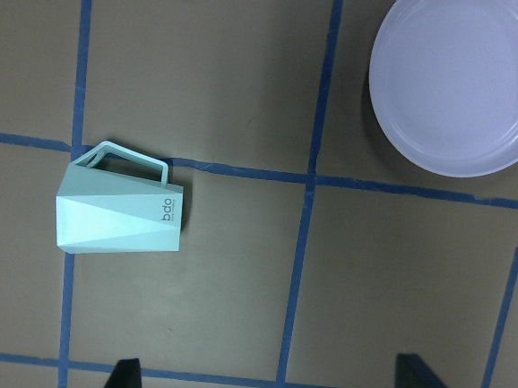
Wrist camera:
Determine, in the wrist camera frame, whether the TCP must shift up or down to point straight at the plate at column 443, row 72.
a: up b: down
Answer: a
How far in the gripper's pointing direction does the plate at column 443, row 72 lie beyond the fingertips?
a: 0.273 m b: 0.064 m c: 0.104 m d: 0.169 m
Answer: a
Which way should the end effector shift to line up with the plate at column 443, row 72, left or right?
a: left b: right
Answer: b
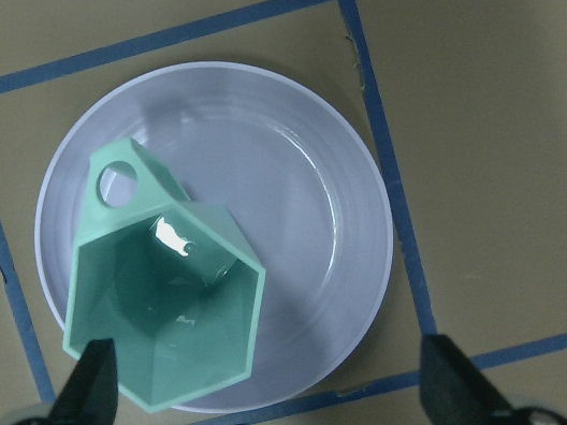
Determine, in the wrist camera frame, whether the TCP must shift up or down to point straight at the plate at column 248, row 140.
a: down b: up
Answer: b
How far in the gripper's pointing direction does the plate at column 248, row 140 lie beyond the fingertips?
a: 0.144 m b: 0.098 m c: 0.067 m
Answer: a
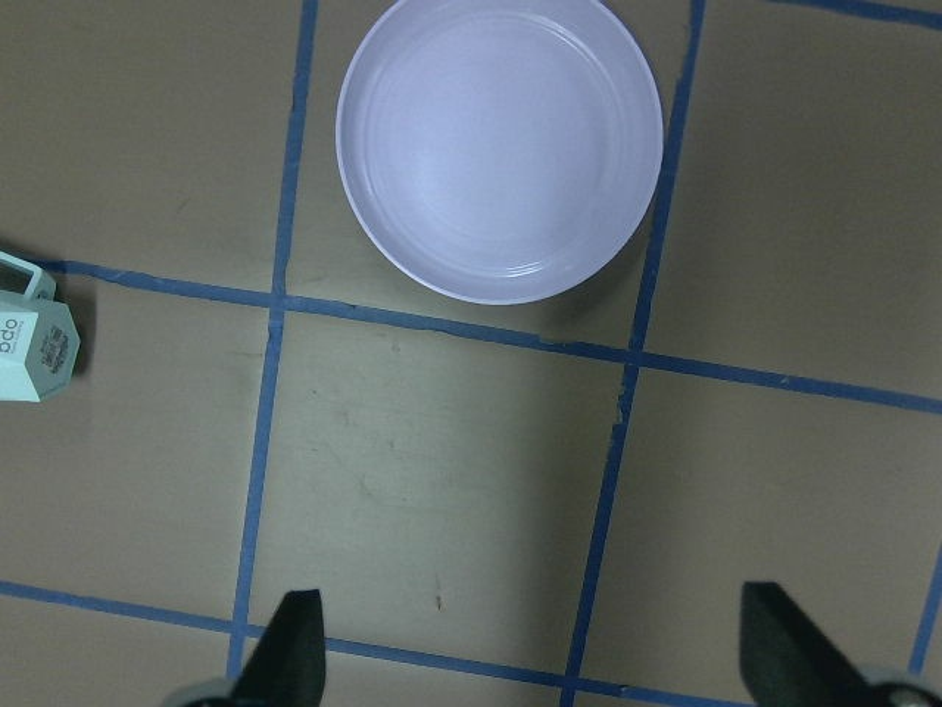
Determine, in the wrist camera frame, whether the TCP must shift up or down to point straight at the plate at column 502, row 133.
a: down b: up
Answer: b
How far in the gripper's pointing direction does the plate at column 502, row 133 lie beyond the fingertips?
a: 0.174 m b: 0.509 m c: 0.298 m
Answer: c
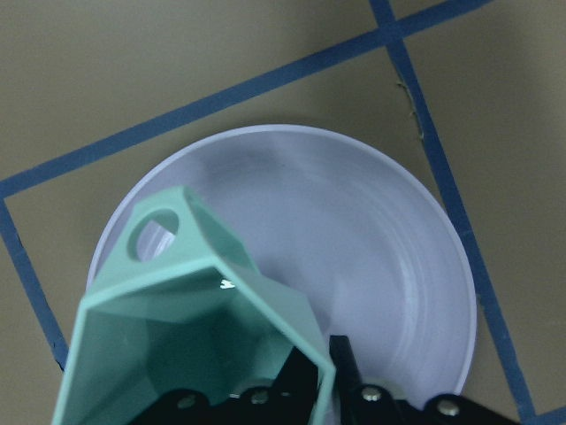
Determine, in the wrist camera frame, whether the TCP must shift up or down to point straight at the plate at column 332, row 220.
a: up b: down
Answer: a
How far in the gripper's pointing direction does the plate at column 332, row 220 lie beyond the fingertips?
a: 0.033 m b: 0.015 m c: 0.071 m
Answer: c
